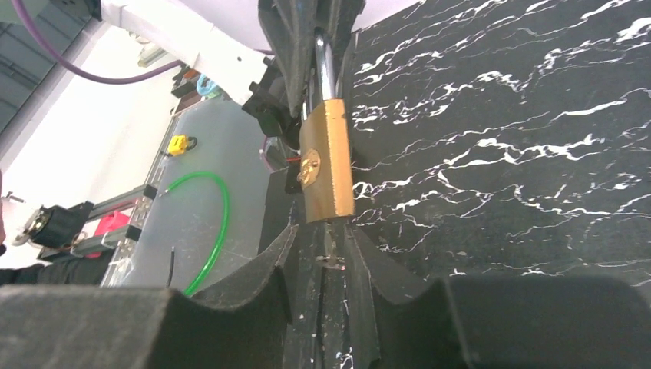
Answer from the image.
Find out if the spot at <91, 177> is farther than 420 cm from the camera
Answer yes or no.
no
